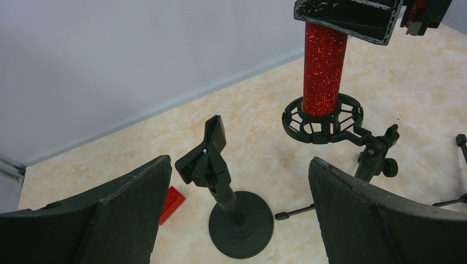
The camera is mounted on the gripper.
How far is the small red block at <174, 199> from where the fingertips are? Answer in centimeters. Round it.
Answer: 32 cm.
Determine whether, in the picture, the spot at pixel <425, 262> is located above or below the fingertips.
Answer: The spot at pixel <425, 262> appears below the fingertips in the picture.
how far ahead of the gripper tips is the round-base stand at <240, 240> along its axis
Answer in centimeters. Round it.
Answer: It's 3 cm.
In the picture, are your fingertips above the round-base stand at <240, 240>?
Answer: Yes.
